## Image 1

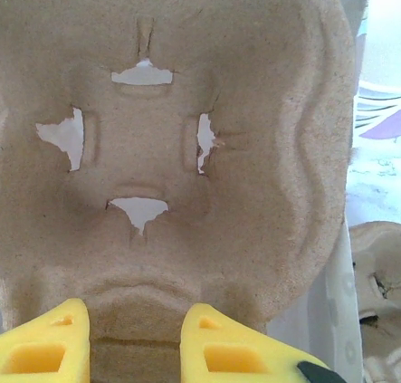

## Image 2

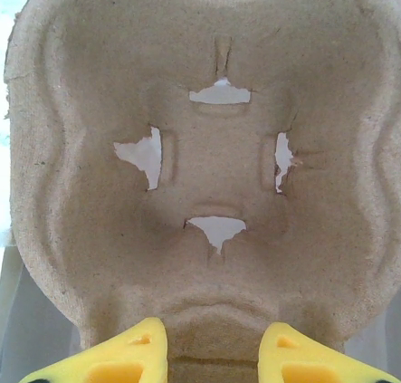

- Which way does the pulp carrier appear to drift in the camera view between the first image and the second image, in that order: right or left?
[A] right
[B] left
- A
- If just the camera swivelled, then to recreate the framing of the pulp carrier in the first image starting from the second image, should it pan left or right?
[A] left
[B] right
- B
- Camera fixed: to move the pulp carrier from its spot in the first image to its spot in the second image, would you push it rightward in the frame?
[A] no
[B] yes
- B
